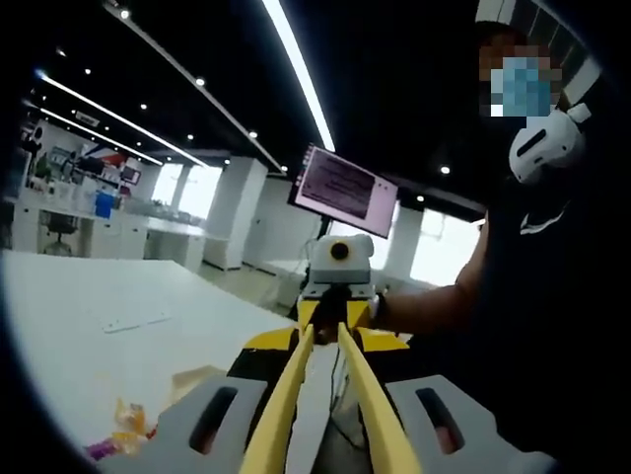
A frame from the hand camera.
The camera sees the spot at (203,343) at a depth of 495 mm.
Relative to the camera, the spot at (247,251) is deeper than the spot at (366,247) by 4851 mm.
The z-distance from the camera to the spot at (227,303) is 863 mm.
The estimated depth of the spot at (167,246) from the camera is 2631 mm.
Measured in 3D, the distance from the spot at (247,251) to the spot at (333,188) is 4587 mm.
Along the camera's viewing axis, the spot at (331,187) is 1040 mm out.
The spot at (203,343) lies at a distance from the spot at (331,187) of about 890 mm.
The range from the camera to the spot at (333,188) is 1043 mm.
